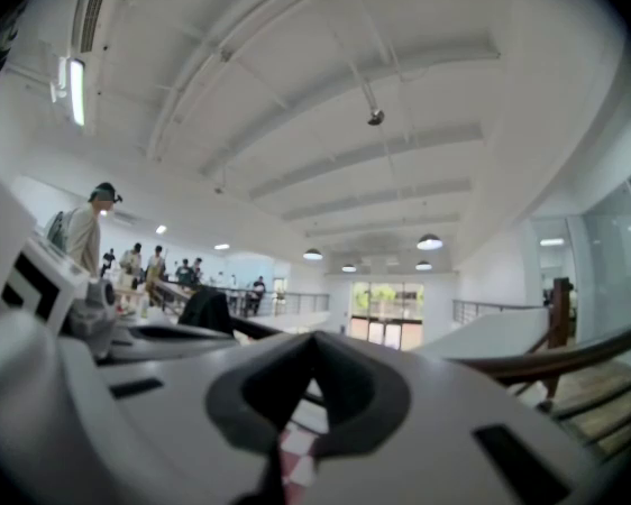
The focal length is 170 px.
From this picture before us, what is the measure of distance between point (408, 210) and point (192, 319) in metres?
4.700

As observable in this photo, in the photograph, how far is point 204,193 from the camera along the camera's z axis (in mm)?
3703

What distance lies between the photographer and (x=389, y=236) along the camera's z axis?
17.573 ft

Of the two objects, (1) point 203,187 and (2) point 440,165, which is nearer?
(2) point 440,165

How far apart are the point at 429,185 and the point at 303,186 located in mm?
2892

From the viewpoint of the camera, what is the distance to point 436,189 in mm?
3123

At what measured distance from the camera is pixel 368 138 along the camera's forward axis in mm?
2461

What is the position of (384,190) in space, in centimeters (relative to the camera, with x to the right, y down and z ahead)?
(161.8, -145.3, 365.9)

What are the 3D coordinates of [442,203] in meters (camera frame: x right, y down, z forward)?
(3.096, -1.176, 3.462)

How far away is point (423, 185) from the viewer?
324.7 centimetres

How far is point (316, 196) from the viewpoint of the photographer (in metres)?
4.281

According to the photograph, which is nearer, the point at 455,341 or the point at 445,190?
the point at 455,341

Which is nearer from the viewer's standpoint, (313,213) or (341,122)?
(341,122)

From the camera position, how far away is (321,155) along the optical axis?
9.765 ft

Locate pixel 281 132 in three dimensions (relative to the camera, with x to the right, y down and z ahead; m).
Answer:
(-0.563, -1.996, 2.429)

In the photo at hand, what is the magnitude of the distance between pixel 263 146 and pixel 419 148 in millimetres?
2717

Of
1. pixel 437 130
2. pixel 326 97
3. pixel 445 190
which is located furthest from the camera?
pixel 445 190

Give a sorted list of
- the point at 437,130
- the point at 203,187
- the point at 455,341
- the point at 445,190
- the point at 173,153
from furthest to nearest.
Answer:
the point at 203,187
the point at 445,190
the point at 173,153
the point at 437,130
the point at 455,341

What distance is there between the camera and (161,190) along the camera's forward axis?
3.040 m

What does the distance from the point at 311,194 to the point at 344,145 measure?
5.562 ft

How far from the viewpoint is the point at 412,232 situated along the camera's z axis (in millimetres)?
4897

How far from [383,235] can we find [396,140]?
11.151 ft

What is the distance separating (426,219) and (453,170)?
1782 mm
